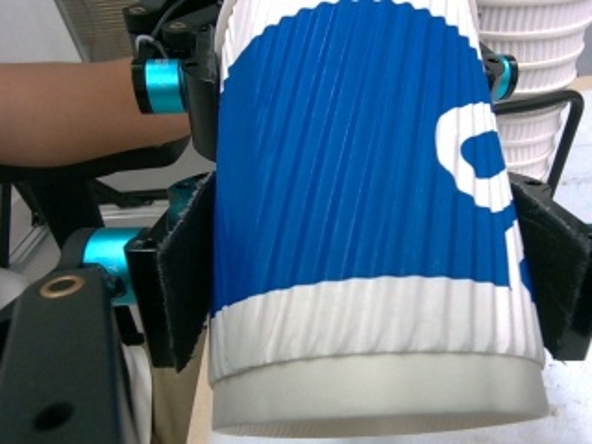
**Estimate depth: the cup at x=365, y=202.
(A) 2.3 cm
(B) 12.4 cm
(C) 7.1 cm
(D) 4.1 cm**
C

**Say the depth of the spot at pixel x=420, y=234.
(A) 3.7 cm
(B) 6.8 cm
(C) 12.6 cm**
B

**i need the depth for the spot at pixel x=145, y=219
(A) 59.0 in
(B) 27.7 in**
A

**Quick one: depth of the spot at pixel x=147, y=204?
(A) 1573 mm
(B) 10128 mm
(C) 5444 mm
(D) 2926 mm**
A

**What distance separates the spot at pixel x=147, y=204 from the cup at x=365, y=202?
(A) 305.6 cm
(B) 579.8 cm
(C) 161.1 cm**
C

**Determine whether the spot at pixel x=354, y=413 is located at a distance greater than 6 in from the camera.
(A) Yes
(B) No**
B

